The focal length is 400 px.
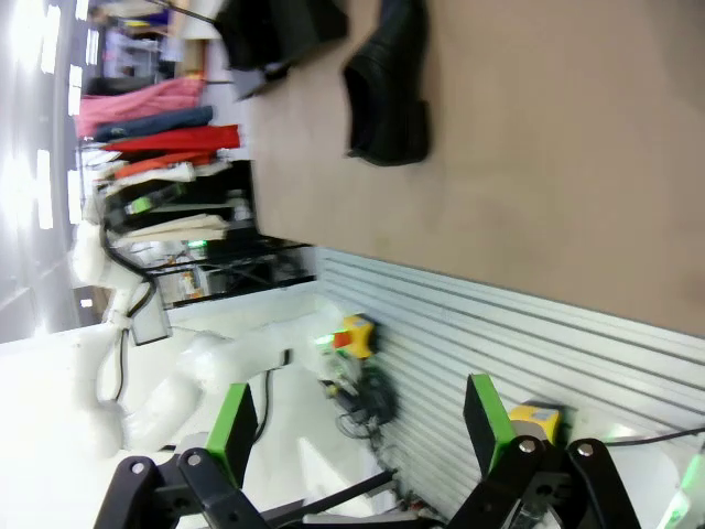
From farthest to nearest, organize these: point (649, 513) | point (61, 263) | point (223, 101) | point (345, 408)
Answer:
point (61, 263) > point (223, 101) > point (345, 408) > point (649, 513)

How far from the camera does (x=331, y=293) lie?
1088 millimetres

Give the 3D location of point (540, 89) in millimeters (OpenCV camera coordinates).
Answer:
(177, -173, 321)

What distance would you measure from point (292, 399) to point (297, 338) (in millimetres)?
616

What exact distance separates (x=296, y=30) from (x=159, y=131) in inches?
60.56

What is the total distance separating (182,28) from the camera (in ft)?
10.335

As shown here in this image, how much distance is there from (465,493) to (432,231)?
0.574 m

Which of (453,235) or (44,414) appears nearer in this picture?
(453,235)

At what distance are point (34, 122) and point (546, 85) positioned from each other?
5.296 m

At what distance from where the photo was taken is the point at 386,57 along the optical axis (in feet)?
1.305

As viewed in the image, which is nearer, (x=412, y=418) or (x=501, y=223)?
(x=501, y=223)

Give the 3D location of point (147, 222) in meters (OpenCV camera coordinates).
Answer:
(-1.019, -0.254, 1.801)

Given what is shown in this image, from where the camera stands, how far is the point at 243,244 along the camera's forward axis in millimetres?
3015

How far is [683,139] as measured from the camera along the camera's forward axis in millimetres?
215

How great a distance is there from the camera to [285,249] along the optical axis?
3408 mm

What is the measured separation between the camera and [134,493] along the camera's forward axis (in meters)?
0.076

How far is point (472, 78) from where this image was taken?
0.388m

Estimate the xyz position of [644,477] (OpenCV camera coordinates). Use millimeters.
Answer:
(366, 256, 355)

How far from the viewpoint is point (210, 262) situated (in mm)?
2881

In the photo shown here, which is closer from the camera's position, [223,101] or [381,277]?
[381,277]

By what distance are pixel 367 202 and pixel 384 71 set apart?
0.240m

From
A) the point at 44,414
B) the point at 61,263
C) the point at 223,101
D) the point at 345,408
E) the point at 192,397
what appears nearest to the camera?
the point at 192,397

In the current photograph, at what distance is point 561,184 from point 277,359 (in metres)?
0.774
